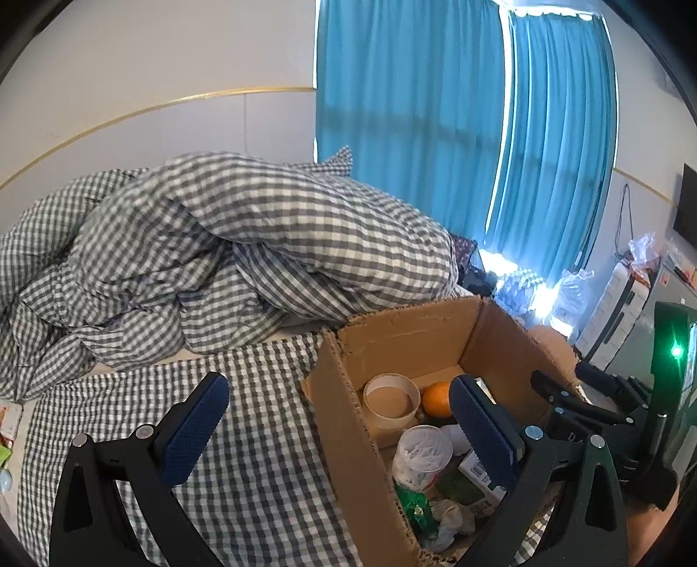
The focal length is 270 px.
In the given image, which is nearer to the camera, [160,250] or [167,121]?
[160,250]

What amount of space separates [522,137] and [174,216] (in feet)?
7.632

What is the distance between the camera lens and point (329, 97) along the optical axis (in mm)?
1081

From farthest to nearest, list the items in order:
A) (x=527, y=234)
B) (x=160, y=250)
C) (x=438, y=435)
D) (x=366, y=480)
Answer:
(x=527, y=234) > (x=160, y=250) > (x=438, y=435) > (x=366, y=480)

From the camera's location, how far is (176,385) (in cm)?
39.6

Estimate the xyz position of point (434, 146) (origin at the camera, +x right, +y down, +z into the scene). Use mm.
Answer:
(629, -995, 1476)

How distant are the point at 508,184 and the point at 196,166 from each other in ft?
7.430

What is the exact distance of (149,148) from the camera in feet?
2.746

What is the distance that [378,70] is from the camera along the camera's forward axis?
3.446 ft

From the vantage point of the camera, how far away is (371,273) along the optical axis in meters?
0.320

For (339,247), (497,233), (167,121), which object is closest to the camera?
(339,247)

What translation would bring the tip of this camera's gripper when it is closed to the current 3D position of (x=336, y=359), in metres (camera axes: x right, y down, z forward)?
(-0.002, 0.028, 0.144)

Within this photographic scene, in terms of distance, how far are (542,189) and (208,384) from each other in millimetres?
2286

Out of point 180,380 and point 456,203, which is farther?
point 456,203

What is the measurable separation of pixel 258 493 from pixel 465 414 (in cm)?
30.9

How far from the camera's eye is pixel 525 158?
151.6 cm

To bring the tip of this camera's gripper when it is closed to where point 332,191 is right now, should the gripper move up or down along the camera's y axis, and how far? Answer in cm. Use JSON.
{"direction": "up", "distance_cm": 17.8}

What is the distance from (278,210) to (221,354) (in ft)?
0.943

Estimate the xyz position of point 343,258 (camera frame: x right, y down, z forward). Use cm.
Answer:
(0.6, -4.8, 31.6)

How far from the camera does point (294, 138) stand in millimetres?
1096

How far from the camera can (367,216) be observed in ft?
1.132

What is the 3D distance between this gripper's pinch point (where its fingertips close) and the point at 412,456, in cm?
18.1

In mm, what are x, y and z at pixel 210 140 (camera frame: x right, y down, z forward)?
(-570, -706, 949)

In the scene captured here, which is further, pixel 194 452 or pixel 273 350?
pixel 273 350

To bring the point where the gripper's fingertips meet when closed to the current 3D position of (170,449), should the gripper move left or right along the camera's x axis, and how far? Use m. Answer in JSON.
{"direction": "left", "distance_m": 0.051}

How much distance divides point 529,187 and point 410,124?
1119 mm

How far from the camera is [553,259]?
155.8 cm
